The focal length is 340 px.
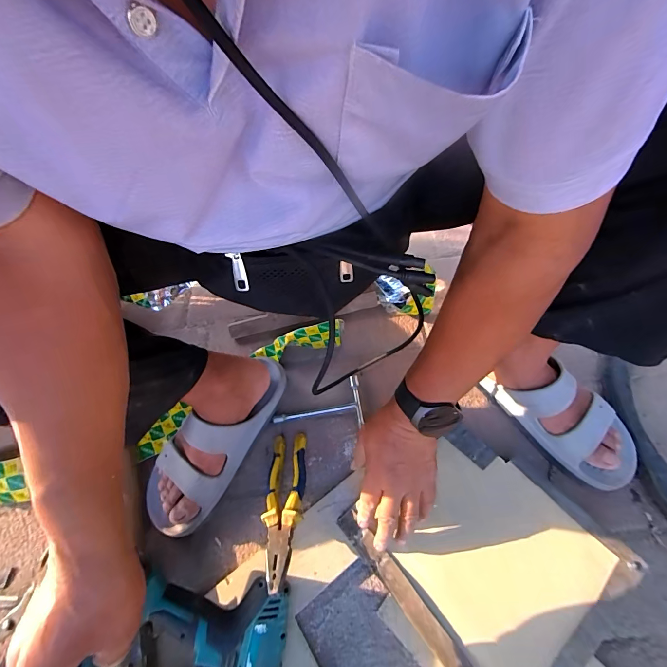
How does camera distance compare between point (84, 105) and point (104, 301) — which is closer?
point (84, 105)

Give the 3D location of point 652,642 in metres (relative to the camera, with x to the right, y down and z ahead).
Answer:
(0.361, 0.350, 0.387)

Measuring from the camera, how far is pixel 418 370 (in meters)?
0.359

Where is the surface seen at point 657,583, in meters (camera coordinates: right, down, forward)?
(0.395, 0.304, 0.416)

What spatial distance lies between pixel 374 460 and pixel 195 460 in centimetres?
24.0

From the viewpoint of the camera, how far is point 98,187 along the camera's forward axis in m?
0.186

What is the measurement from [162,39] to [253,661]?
512 mm

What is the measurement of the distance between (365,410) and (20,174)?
0.467m

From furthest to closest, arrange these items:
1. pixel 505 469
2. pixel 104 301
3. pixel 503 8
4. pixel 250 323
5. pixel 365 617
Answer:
pixel 250 323, pixel 505 469, pixel 365 617, pixel 104 301, pixel 503 8

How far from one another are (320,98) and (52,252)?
0.212 meters

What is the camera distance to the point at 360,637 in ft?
1.329

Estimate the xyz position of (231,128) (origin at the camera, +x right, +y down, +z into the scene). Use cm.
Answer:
(-5.2, -10.4, 17.4)

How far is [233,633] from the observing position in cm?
36.7

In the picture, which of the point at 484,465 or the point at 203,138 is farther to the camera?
the point at 484,465

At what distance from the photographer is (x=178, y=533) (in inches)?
17.86

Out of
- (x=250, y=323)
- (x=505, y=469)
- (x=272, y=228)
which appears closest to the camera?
(x=272, y=228)

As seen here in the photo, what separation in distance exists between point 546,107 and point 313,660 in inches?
21.79

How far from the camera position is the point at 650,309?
0.324 metres

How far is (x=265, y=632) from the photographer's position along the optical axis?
368 mm

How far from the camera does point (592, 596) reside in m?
0.372

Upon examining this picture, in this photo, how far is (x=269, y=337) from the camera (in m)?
0.633

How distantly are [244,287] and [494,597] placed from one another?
16.97 inches

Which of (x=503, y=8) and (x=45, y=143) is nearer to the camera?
(x=503, y=8)
